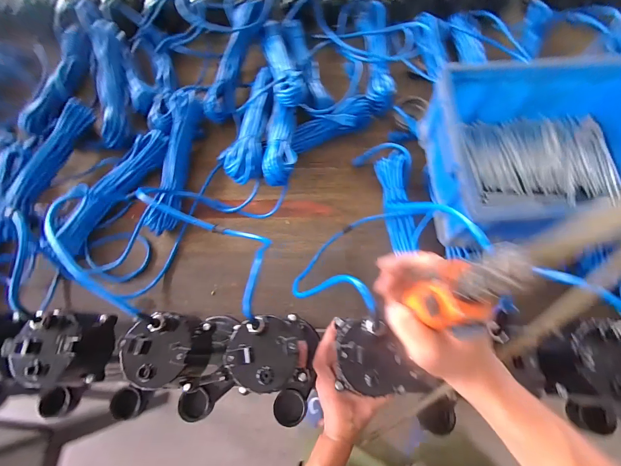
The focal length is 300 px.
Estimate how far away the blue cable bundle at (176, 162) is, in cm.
69.2
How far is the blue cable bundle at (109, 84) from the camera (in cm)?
75.9
